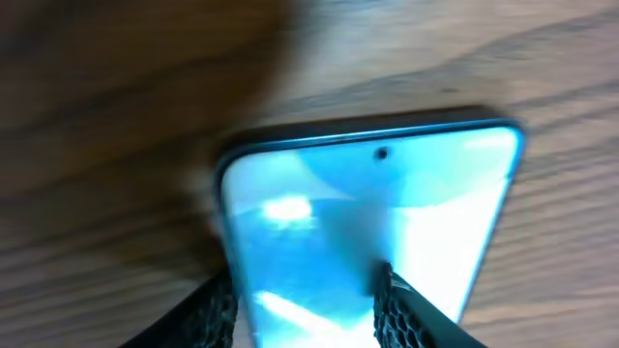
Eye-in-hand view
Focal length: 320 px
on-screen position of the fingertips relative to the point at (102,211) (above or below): Below
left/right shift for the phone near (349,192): Right by 11 millimeters
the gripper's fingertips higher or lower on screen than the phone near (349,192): Lower
